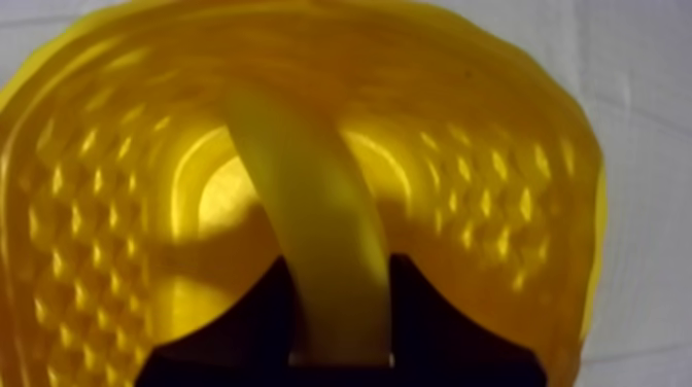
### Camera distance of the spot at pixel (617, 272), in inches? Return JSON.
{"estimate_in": 8.9}

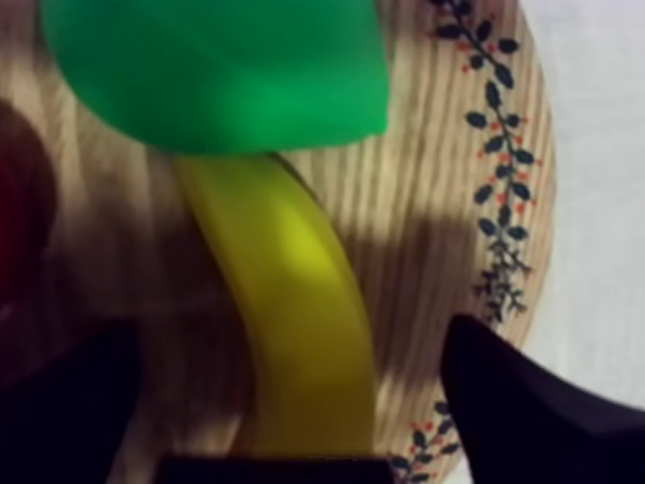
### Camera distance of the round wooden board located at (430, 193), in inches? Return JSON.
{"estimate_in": 5.6}

